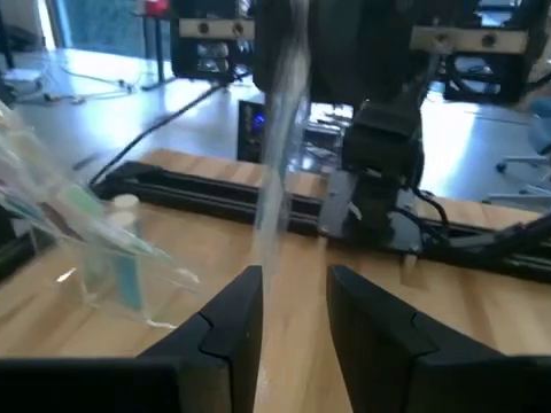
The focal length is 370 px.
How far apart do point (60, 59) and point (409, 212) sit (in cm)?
518.8

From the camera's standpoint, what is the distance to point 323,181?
1.994 ft

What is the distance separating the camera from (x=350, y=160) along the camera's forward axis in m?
0.43

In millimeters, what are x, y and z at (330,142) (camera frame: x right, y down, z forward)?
(351, -414, 2436)

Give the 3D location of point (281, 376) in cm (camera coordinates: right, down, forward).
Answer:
(0.5, 14.1, 30.5)

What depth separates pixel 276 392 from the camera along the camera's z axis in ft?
0.96

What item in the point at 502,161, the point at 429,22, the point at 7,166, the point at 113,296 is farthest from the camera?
the point at 502,161

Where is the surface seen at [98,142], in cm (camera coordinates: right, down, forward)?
(-133.6, -47.9, 275.1)

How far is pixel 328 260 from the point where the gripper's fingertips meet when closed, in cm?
34.0

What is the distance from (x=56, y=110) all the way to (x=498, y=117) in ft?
14.46

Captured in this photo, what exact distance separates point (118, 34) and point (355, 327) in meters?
5.13

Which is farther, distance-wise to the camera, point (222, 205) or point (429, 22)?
point (222, 205)

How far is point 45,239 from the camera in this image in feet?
1.10

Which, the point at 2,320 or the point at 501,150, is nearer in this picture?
the point at 2,320

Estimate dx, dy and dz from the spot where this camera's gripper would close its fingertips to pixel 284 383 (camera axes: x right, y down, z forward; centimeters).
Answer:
(0.0, 12.4, 19.0)

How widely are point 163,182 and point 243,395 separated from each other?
20.34 inches

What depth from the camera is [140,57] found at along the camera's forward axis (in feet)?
14.66

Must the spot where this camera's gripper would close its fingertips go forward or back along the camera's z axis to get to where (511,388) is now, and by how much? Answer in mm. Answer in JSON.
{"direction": "back", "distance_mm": 70}

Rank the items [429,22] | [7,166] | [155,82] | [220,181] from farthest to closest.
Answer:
[155,82] → [220,181] → [7,166] → [429,22]

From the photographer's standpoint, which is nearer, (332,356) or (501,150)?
(332,356)

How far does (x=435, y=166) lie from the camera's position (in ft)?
9.30

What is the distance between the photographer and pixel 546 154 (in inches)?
76.98

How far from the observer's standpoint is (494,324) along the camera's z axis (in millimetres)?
376

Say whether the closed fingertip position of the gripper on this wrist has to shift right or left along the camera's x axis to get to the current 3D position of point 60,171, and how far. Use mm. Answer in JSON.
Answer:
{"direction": "left", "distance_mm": 171}

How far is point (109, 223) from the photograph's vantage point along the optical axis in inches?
12.05

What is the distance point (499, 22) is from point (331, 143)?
229.0 cm

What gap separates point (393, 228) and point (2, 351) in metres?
0.42
